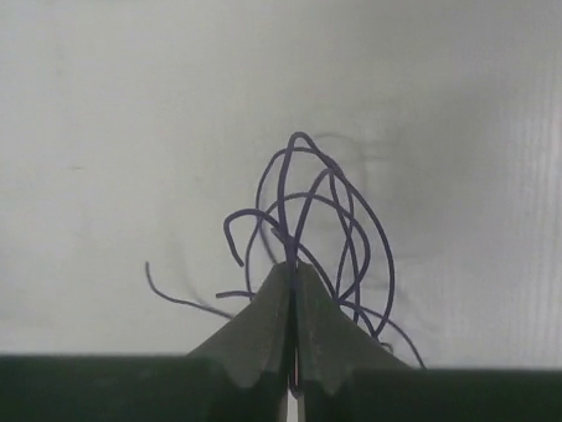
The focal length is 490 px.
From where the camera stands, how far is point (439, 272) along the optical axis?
0.230 m

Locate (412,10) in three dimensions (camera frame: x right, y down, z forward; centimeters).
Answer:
(5.8, -8.8, 21.3)

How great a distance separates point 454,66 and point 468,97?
0.049 feet

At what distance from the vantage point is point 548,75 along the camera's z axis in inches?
7.78

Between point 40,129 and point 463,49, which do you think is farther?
point 40,129

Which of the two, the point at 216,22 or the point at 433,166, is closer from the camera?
the point at 433,166

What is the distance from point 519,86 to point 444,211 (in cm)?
6.2

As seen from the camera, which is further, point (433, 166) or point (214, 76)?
point (214, 76)

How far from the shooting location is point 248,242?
26.5cm

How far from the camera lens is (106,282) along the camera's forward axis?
0.310m

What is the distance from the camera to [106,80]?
28.0 cm

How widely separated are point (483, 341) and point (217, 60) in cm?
19.3

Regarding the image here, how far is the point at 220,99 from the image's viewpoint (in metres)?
0.256

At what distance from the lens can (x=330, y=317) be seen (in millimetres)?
100

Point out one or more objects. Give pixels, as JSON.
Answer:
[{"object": "looping purple cables", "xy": [325, 212]}]

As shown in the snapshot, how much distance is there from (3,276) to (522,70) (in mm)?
348

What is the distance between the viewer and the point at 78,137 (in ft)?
0.969

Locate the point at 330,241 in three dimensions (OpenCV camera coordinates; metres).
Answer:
(0.026, 0.016, 0.247)
